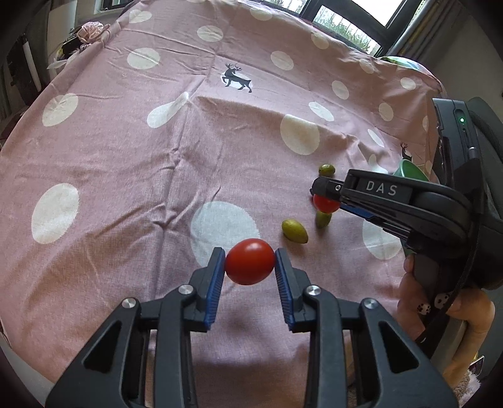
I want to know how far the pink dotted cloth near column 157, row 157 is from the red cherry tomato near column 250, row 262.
4.9 in
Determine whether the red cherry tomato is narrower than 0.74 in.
no
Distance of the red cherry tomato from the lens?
4.2 in
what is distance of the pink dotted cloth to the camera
6.2 in
